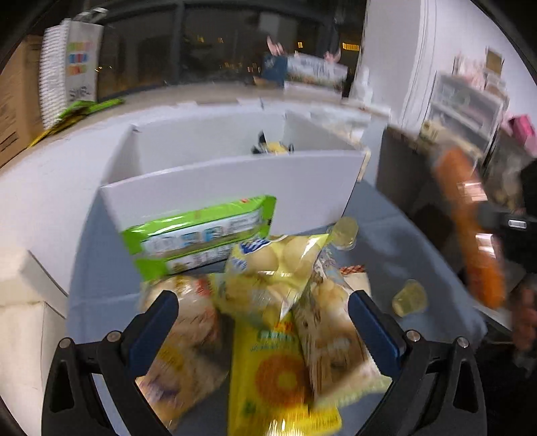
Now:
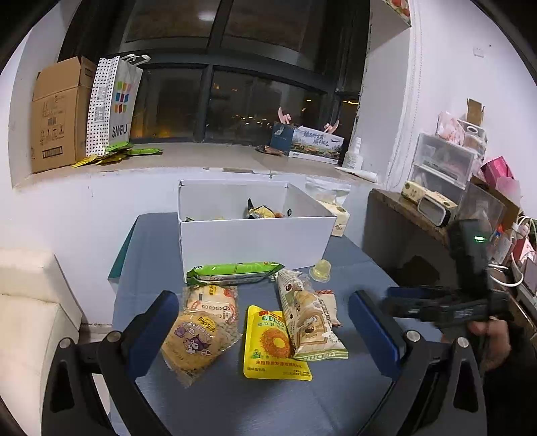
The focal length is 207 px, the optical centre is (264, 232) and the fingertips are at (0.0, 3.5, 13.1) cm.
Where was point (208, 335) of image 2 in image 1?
[174, 376]
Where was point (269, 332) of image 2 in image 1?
[269, 363]
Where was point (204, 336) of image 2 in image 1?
[167, 377]
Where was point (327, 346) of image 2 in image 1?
[365, 383]
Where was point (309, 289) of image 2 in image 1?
[334, 274]
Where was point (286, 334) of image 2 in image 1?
[300, 357]
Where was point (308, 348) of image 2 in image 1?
[336, 390]
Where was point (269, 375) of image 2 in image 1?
out of view
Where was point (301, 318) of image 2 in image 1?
[324, 335]
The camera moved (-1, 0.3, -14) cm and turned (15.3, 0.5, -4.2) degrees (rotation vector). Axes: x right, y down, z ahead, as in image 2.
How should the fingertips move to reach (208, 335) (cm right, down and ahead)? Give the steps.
Match in image 1: (174, 376)
Lens distortion: too large to triangulate
Depth ≈ 22.6 cm
Right of the camera ≈ -6.9 cm
Down from the camera ≈ 12.7 cm
Offset = (right, down, depth) - fingertips = (-6.9, 12.7, 22.6) - (0.0, 3.5, 13.1) = (-6.9, 9.2, 9.5) cm
Between the fingers? no
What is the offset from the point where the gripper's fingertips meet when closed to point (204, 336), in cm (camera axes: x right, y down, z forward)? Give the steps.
Match in image 1: (167, 377)
Lens distortion: too large to triangulate
Depth ≈ 22.3 cm
Right of the camera ≈ -7.4 cm
Down from the camera ≈ 12.7 cm
Offset = (right, down, depth) - fingertips = (-7.4, 12.7, 22.3) - (0.0, 3.5, 13.1) = (-7.4, 9.2, 9.2) cm
Between the fingers? no
